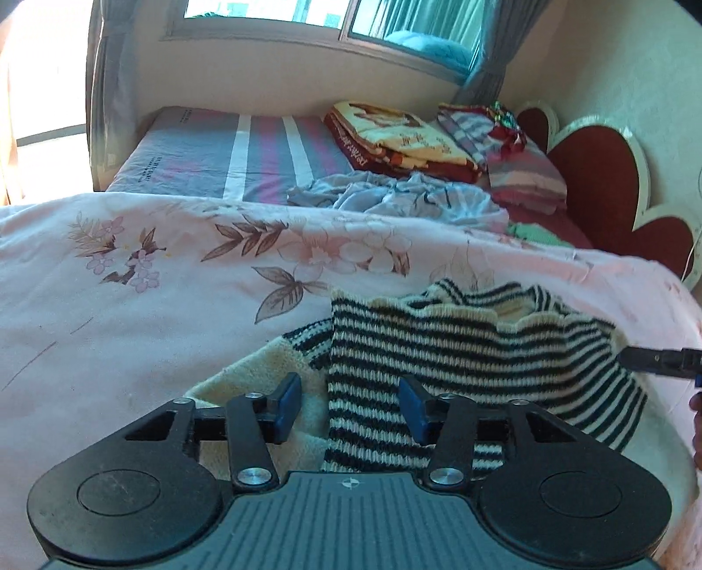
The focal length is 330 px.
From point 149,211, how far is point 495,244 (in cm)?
33.2

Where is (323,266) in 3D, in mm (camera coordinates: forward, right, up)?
(240, -21, 29)

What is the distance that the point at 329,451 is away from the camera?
5.27 inches

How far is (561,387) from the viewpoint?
20.2cm

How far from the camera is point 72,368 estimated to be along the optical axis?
132 millimetres

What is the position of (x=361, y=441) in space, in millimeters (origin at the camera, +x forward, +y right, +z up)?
(141, 4, -62)

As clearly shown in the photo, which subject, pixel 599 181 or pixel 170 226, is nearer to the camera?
pixel 170 226

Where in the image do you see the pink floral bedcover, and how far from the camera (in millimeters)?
[154, 307], 177 millimeters

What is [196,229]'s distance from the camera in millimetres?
223

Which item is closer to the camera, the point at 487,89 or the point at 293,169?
the point at 293,169

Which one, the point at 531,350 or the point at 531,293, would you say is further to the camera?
the point at 531,293

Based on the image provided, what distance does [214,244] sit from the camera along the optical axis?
8.73 inches

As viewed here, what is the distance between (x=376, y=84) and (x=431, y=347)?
5.598 feet

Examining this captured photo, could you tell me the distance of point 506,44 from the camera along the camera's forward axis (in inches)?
49.33

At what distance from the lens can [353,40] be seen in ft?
4.130

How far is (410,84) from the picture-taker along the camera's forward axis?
4.829 ft

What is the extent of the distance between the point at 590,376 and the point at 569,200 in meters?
1.627

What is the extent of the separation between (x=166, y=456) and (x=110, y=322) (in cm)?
14.4
